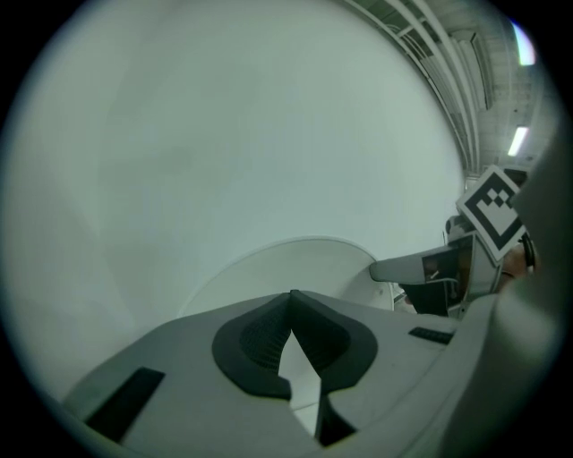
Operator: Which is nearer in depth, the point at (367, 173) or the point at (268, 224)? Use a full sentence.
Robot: Comparing the point at (367, 173) with the point at (268, 224), the nearer to the camera is the point at (268, 224).
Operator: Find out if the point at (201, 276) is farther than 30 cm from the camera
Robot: yep
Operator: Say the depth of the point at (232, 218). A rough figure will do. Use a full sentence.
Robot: The picture puts the point at (232, 218) at a depth of 38 cm.
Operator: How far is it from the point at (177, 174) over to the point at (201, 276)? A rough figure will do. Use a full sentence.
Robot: The 3D distance between the point at (177, 174) and the point at (201, 276) comes to 32 cm.
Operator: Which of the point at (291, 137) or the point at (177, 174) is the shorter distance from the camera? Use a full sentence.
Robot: Looking at the point at (291, 137) and the point at (177, 174), the camera sits closer to the point at (177, 174).
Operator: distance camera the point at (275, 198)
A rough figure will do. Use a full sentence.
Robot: In camera coordinates, the point at (275, 198) has a depth of 41 cm.
